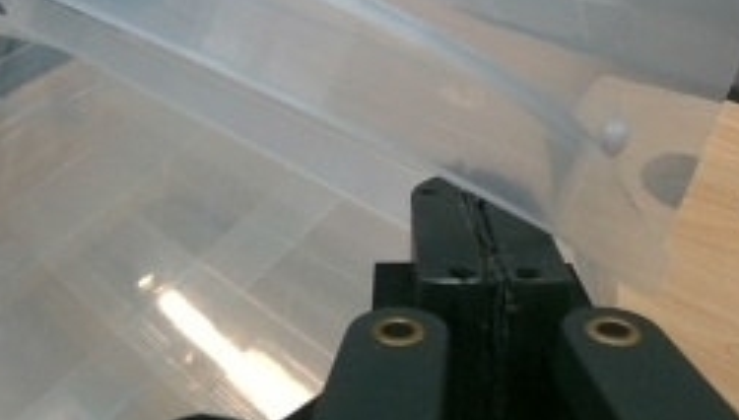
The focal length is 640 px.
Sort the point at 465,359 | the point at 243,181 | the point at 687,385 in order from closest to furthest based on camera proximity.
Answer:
the point at 687,385, the point at 465,359, the point at 243,181

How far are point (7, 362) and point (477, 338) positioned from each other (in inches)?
14.00

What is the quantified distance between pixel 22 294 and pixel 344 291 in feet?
0.640

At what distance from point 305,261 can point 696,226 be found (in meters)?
0.224

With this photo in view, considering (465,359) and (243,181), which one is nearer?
(465,359)

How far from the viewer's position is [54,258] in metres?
0.408

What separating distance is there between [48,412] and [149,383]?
0.170 ft

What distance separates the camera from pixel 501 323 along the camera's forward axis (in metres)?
0.083

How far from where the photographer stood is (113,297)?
381 mm

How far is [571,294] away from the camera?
0.270ft

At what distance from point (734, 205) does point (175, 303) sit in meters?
0.326

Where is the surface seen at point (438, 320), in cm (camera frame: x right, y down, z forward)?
(0.8, 1.3, 7.6)

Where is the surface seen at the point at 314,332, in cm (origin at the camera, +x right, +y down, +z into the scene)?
(-2.8, 6.4, 34.2)

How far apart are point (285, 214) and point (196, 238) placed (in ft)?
0.181

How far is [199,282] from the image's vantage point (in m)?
0.376

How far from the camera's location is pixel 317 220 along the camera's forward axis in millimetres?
391

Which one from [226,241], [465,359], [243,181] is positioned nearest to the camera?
[465,359]

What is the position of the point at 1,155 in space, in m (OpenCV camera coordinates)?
(-0.268, -0.041, 0.484)

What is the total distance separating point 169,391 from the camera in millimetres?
334

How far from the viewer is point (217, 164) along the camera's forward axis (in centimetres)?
43.8

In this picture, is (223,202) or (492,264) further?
(223,202)

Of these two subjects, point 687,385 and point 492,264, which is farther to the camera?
point 492,264

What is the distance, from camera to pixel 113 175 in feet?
1.475
